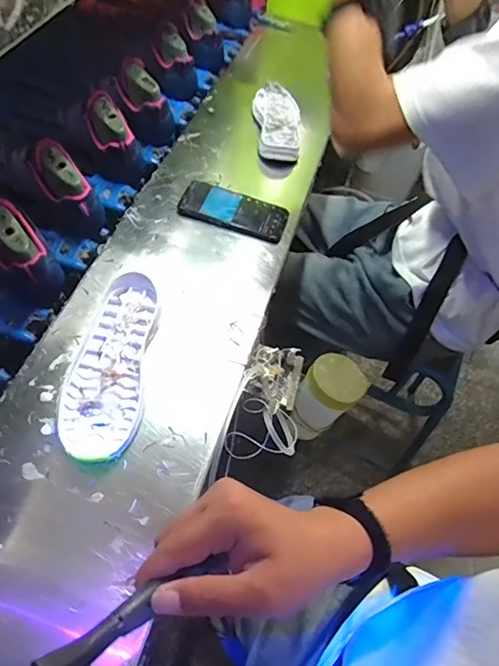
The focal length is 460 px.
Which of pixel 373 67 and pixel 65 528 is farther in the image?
pixel 373 67

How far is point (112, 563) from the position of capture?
395mm

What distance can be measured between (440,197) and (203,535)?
0.621m

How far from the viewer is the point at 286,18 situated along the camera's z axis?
44.99 inches

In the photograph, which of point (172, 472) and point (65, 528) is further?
point (172, 472)

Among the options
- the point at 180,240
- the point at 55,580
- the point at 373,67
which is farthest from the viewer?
the point at 180,240

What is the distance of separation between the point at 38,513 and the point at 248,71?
1.167 m

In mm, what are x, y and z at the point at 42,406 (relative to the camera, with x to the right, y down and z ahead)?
(-228, 82, 483)

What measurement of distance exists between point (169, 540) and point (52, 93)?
0.878m

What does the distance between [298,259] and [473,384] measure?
882 mm

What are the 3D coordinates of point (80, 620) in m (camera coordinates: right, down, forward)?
(-0.146, 0.249, 0.359)

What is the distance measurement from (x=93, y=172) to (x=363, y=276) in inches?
19.56

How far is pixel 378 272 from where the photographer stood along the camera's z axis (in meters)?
0.820

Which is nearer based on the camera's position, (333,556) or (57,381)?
(333,556)

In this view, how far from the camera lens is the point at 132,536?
413mm

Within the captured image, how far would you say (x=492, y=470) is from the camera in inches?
14.42

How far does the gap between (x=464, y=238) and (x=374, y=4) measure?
12.60 inches

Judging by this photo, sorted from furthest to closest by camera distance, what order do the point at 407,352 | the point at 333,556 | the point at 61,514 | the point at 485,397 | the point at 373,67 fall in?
the point at 485,397
the point at 407,352
the point at 373,67
the point at 61,514
the point at 333,556

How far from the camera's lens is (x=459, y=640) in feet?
1.046

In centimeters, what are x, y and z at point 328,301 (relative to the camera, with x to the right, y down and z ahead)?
(13.9, -5.1, 84.3)

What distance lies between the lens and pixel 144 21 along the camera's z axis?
97.5 cm

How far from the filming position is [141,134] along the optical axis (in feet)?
2.752

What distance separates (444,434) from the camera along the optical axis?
1354mm
